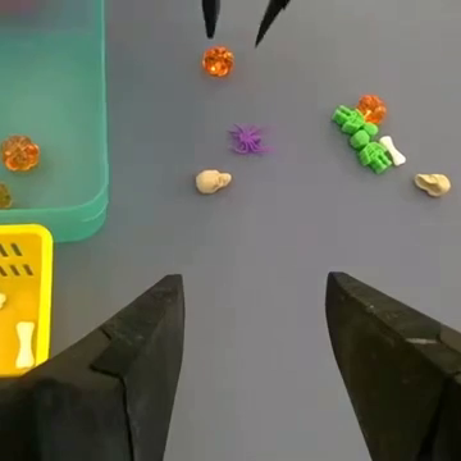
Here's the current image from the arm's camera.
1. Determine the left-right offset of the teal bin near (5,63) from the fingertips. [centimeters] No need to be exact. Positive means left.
16
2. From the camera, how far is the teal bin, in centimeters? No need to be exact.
30
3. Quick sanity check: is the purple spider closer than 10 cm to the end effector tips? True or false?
False.
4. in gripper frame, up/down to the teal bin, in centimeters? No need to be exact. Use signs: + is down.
-6
